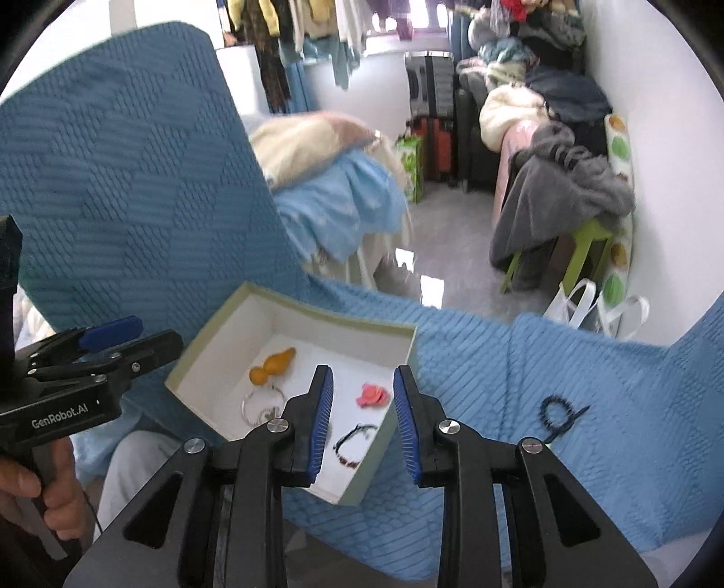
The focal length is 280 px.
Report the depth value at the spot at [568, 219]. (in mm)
513
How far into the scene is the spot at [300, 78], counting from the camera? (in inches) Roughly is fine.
67
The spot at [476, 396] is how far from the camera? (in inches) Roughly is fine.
12
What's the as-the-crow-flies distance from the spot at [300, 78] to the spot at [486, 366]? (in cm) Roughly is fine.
244
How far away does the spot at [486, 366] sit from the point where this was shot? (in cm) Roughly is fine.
33
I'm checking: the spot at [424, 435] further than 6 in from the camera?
No
